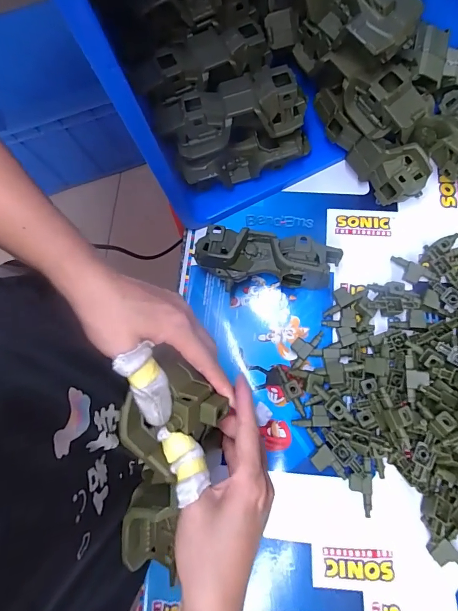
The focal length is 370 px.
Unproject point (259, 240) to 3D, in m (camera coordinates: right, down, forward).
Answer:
(0.041, -0.087, 0.473)

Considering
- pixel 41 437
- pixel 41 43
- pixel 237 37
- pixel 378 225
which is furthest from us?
pixel 41 43

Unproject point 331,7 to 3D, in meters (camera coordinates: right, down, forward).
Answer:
(0.114, -0.330, 0.367)

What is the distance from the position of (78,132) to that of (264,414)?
1140 mm

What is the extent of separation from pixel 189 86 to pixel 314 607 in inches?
24.85

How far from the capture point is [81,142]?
123.5cm

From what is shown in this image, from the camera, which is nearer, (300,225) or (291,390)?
(291,390)

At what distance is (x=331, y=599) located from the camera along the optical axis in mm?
431

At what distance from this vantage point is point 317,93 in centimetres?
46.6

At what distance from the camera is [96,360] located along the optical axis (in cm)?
29.3

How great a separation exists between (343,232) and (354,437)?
0.269m

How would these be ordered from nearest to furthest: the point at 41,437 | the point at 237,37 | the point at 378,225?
the point at 41,437 → the point at 237,37 → the point at 378,225

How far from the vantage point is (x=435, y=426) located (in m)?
0.400

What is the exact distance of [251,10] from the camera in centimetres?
45.0

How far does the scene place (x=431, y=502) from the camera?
42.2 centimetres

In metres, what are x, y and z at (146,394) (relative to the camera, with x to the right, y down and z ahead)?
(-0.055, 0.059, 0.264)

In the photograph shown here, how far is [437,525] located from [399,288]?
0.264 metres

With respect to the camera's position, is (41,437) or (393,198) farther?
(393,198)

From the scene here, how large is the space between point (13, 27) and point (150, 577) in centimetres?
167.1

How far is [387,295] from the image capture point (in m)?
0.468

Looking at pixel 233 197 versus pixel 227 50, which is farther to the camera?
pixel 233 197

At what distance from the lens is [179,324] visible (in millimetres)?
264

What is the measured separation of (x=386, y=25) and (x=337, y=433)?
45.0 cm
